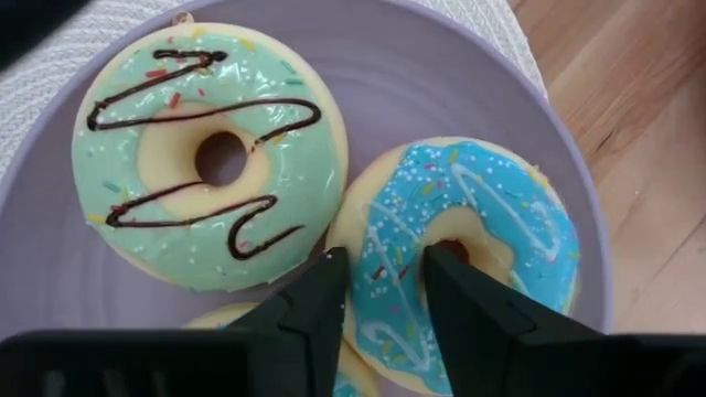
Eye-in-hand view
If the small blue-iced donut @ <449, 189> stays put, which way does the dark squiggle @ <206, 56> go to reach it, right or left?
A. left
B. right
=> B.
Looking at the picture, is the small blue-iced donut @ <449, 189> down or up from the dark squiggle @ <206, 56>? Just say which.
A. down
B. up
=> A.
